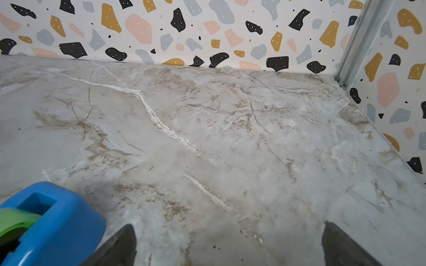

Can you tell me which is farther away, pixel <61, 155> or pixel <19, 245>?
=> pixel <61, 155>
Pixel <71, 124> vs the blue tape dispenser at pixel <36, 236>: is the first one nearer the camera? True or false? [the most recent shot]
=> false
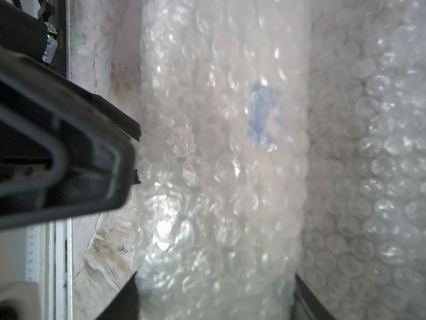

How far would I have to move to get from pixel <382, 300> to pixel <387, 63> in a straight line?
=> 0.112 metres
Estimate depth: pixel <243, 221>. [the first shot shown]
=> 0.191 metres
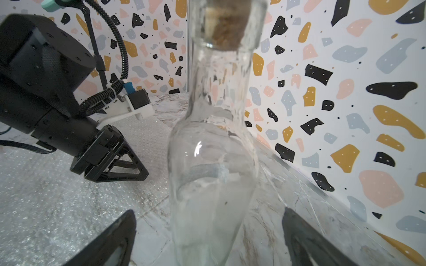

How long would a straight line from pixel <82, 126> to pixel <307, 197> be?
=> 0.406 metres
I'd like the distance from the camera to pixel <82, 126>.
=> 0.203 metres
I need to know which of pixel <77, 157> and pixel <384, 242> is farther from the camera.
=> pixel <384, 242>
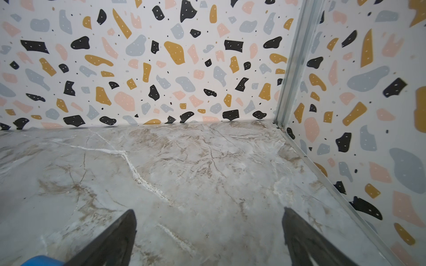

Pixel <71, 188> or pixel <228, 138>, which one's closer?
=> pixel <71, 188>
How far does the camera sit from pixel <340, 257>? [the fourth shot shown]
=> 0.060 metres
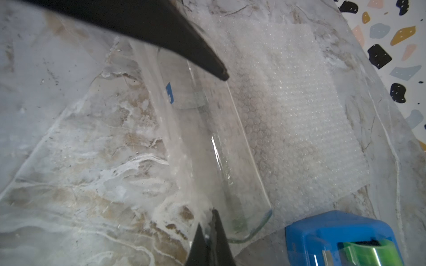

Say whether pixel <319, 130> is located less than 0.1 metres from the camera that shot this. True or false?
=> false
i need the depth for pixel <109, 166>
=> 0.148 metres
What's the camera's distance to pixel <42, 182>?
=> 0.130 metres
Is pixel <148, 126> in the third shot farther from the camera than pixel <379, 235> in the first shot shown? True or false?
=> true
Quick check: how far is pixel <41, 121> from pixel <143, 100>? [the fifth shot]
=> 0.093 metres
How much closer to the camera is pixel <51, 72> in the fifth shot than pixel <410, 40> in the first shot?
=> 0.142 metres
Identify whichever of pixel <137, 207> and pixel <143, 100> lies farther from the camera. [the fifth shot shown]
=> pixel <143, 100>
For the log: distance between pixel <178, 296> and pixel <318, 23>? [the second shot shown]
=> 0.154 metres
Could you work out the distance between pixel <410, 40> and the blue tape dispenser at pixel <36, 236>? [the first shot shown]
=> 0.528 metres
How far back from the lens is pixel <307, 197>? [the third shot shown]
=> 0.303 metres
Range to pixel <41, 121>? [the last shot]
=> 0.140 metres
